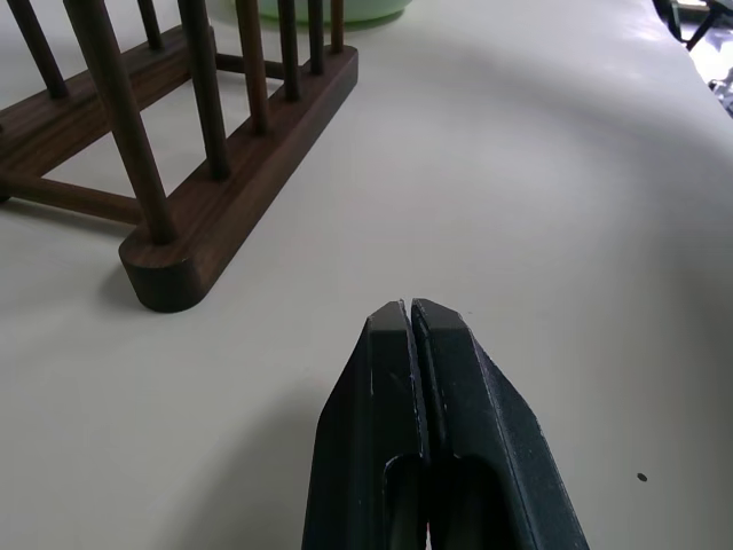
Of pixel (731, 370) and pixel (622, 180), the one in front from the camera's view is pixel (731, 370).
Of pixel (188, 534) and pixel (556, 235), the more distant from the viewpoint is pixel (556, 235).
The distance between the lens and pixel (575, 215) is 0.20 m.
